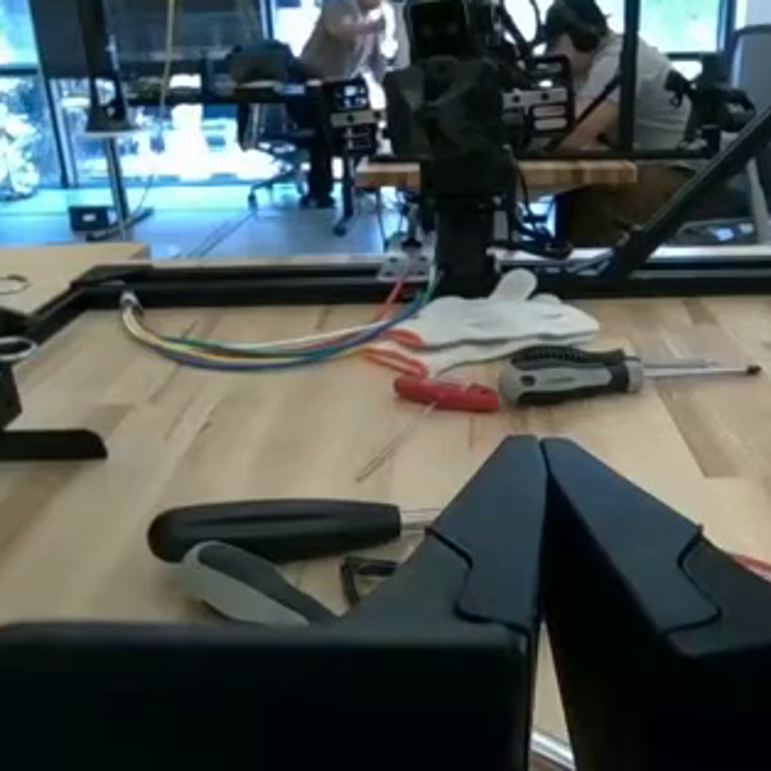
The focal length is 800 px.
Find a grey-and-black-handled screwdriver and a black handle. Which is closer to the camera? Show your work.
Grey-and-black-handled screwdriver: at (548, 376), depth ≈ 54.7 cm
Black handle: at (281, 529), depth ≈ 38.6 cm
Compare the depths: 38.6 < 54.7
Closer: black handle
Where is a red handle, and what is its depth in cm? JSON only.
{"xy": [455, 399], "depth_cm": 53.7}
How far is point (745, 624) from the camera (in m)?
0.059
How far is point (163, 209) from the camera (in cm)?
406.4
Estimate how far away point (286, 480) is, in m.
0.461
